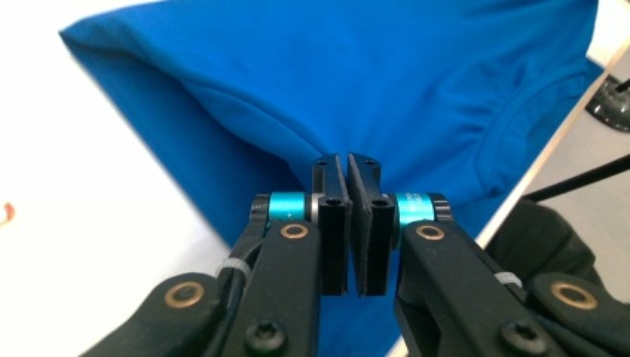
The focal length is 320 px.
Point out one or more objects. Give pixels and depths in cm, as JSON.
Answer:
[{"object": "blue cloth", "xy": [372, 76], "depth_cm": 18.3}]

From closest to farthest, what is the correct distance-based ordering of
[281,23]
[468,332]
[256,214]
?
[468,332]
[256,214]
[281,23]

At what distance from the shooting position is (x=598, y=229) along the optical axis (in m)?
1.088

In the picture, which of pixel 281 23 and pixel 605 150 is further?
pixel 605 150

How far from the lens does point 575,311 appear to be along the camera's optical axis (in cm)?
5.3

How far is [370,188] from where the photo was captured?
0.088m

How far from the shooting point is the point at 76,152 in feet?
0.481

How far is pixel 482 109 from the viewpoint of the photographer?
0.198m

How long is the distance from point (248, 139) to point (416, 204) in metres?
0.085

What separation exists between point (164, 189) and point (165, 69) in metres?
0.058

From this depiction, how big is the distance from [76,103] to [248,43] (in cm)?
9.0

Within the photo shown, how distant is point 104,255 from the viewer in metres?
0.131

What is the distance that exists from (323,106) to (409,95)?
5.6 centimetres

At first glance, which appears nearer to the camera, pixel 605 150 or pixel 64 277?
pixel 64 277

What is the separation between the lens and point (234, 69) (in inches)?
6.36

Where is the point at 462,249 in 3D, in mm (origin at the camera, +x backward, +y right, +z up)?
(-68, 31, -15)

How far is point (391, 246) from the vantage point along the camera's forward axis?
8.4 centimetres

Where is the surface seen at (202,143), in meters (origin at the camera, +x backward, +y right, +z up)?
(-0.160, -0.056, 0.017)
